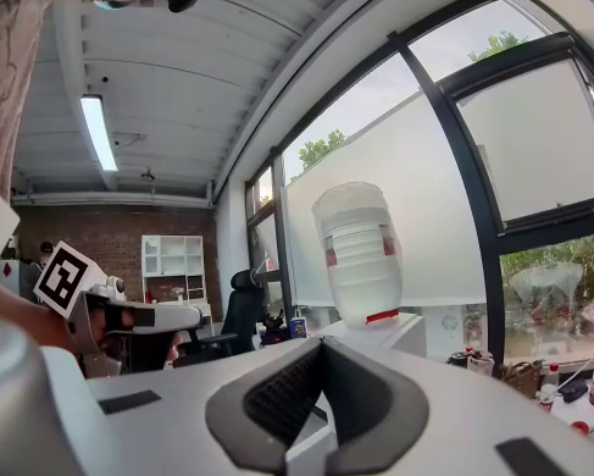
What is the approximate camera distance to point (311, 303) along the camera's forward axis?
1644 mm

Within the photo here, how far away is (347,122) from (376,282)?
133.7 centimetres

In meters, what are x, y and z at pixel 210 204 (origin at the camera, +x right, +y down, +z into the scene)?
(-1.611, -0.625, 3.327)

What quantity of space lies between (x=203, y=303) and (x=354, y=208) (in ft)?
10.238

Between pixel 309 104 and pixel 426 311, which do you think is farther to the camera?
pixel 309 104

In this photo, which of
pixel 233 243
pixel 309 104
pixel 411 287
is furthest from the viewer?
pixel 233 243

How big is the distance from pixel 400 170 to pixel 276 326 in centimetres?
188.2

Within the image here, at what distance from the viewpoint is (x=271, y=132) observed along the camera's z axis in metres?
1.896

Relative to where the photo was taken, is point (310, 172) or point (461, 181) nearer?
point (461, 181)

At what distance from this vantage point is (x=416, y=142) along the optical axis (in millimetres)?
857

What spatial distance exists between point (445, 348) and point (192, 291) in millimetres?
3396

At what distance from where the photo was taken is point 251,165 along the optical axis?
2.474m

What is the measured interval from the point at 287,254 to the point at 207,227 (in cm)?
219.9

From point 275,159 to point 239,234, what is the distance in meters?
1.174

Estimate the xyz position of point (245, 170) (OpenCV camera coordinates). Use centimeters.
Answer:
(-74.3, -96.5, 257.5)

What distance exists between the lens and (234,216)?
8.790 ft

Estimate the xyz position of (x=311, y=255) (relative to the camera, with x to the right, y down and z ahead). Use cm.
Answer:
(13.0, 15.9, 164.7)

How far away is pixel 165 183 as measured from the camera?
296.3cm

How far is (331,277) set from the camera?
1.994 ft

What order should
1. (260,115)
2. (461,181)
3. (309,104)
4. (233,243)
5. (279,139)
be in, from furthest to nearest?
(233,243)
(279,139)
(260,115)
(309,104)
(461,181)

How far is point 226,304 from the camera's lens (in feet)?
9.976

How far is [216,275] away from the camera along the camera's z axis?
10.640 feet

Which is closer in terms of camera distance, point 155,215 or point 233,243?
point 233,243
